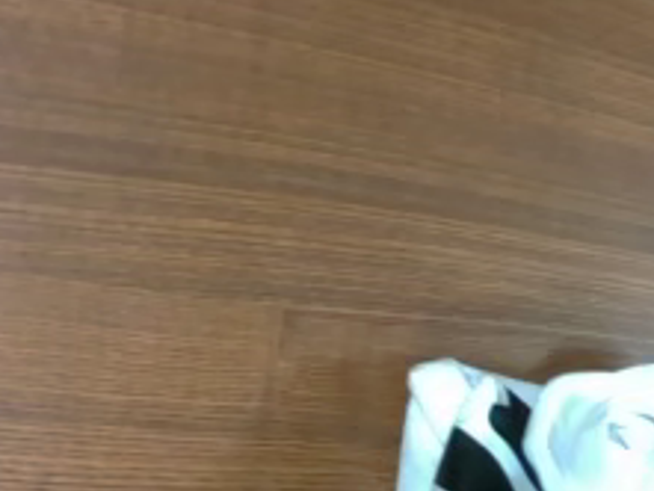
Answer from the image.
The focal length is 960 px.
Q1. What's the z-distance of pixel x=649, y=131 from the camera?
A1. 18.2 inches

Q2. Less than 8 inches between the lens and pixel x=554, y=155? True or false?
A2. false

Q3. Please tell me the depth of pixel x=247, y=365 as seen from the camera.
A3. 15.1 inches

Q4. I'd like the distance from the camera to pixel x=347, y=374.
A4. 15.6 inches

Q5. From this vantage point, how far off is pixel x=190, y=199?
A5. 15.3 inches

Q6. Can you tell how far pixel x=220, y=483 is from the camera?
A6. 14.7 inches

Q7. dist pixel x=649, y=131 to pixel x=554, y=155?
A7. 2.3 inches

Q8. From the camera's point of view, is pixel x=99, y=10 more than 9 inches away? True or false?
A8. true

